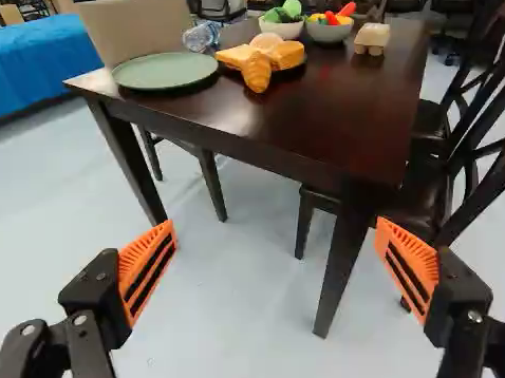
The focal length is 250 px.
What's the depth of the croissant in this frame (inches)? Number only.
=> 21.2
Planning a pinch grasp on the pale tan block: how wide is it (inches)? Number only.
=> 3.7
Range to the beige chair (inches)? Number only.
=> 41.3
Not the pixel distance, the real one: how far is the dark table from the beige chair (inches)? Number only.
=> 41.0
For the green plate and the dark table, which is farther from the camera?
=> green plate
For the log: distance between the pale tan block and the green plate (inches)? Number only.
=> 22.7
